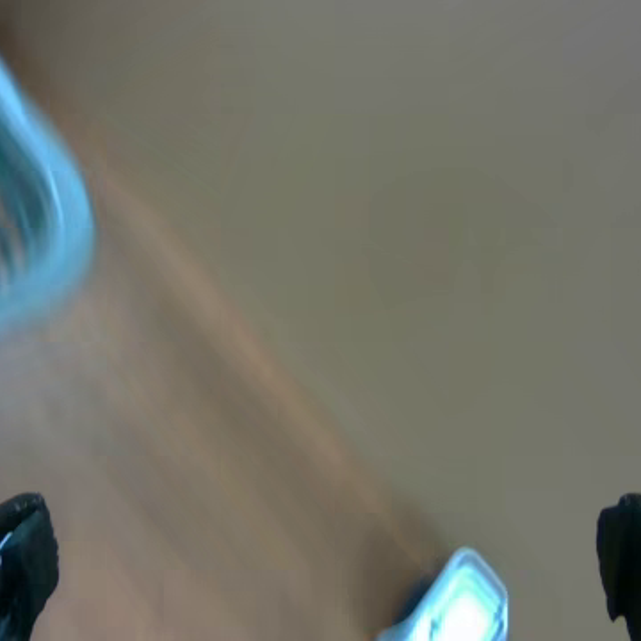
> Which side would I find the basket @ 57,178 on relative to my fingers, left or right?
left
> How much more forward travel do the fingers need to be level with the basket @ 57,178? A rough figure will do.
approx. 21 cm
